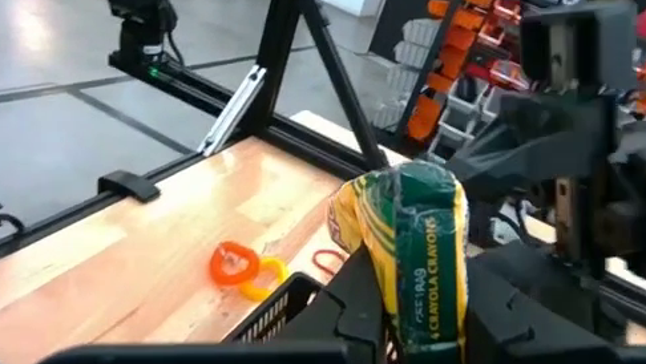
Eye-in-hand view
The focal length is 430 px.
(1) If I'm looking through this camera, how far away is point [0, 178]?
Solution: 160.6 centimeters
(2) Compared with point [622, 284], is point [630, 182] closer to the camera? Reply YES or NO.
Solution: YES
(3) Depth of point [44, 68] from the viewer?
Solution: 240.7 centimeters
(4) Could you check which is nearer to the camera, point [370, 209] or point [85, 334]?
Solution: point [370, 209]
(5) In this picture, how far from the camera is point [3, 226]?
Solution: 39.6 centimeters
